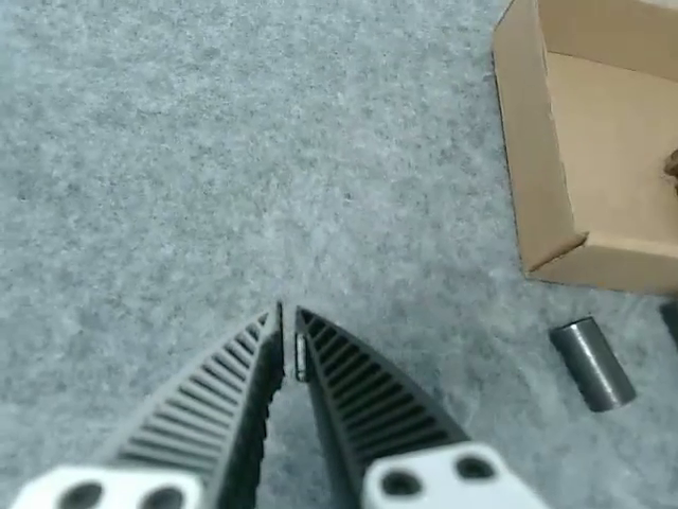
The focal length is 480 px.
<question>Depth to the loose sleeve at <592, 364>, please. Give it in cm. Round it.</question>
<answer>Looks like 18 centimetres.</answer>
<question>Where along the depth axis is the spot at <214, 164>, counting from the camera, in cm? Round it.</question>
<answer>Close to 19 centimetres.</answer>
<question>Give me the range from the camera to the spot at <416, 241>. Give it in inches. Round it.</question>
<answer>Estimated at 8 inches.</answer>
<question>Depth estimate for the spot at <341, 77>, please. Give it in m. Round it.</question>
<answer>Estimated at 0.22 metres.</answer>
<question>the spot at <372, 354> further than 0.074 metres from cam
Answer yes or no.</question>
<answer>Yes.</answer>
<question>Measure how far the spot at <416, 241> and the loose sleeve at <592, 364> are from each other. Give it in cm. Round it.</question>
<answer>That's roughly 8 centimetres.</answer>
